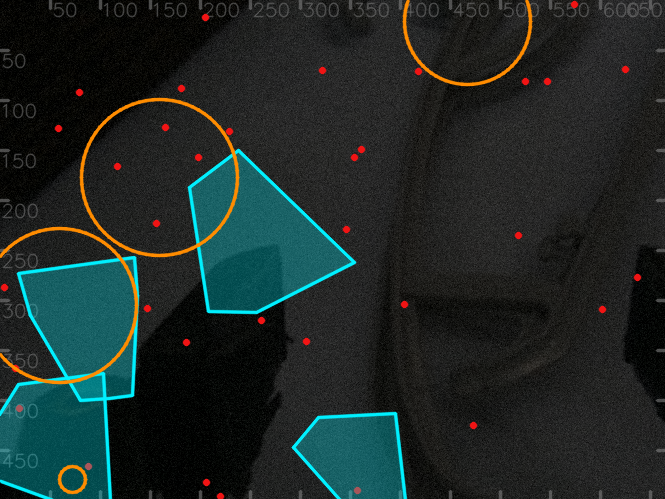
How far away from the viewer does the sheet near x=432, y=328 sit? 19.8 cm
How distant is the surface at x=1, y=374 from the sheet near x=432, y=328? 19.0 cm
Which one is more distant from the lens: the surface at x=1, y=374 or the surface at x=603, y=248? The surface at x=1, y=374
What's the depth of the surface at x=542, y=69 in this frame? 24.0 cm
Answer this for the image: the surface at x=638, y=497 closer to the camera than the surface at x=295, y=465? Yes
